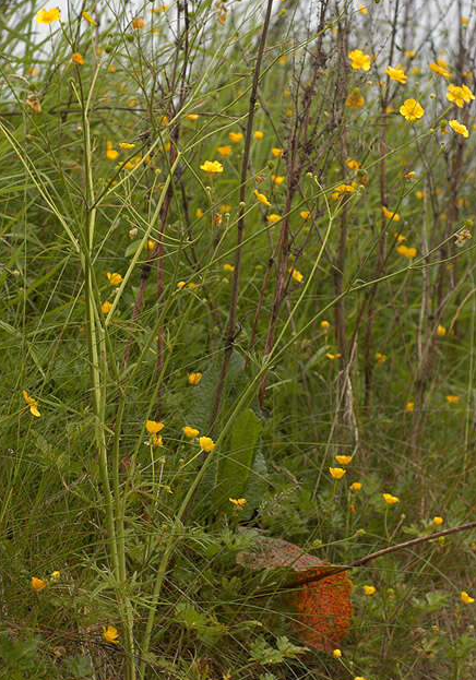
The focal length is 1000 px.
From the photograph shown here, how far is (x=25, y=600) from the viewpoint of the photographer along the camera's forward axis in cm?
187

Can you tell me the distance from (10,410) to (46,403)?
153 millimetres

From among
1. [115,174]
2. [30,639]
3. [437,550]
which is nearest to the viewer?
[30,639]

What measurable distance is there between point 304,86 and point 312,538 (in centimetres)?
121

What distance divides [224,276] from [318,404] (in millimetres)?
497

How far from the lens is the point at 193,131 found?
2.76 m

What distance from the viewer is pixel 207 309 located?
257 cm

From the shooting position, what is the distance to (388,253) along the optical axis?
289cm

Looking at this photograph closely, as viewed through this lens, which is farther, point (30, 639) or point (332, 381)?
point (332, 381)

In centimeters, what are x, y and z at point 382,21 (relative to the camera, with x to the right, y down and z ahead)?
(49, -109, 341)

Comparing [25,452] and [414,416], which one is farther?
[414,416]

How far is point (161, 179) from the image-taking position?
285 cm

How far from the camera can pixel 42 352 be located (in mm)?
2356

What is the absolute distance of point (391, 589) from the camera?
2.47 m

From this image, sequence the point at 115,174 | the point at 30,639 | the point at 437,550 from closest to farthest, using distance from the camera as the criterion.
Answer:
the point at 30,639 < the point at 115,174 < the point at 437,550

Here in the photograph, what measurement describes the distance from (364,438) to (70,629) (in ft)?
4.35

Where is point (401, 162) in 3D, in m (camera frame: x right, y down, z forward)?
(0.67, -0.73, 4.11)

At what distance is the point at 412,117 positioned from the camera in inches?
83.3

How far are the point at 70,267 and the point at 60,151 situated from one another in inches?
14.6

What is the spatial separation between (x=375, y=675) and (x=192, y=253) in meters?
1.15

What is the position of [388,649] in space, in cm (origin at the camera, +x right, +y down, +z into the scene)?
(35, 73, 238)

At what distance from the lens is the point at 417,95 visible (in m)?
3.96
